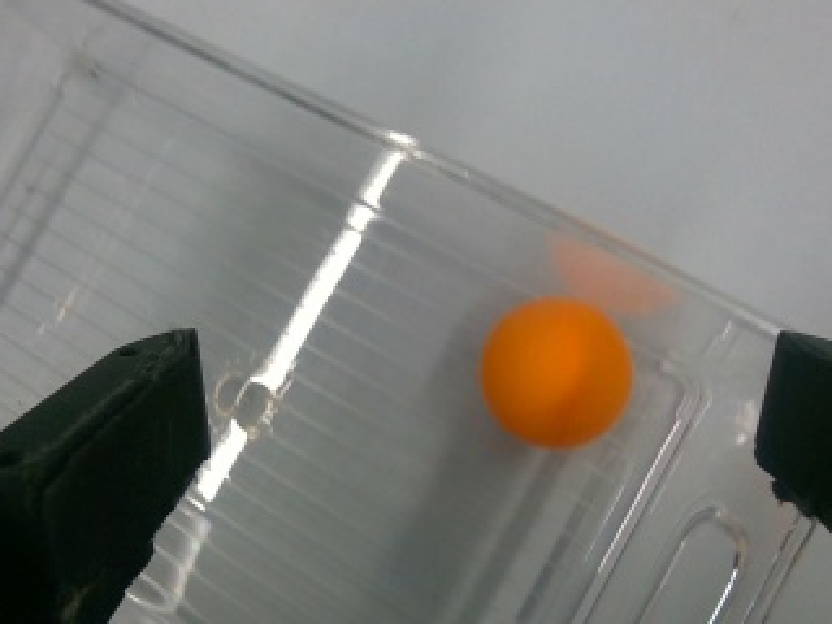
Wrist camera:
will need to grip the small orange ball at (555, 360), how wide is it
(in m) ~0.038 m
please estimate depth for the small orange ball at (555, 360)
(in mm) ~137 mm
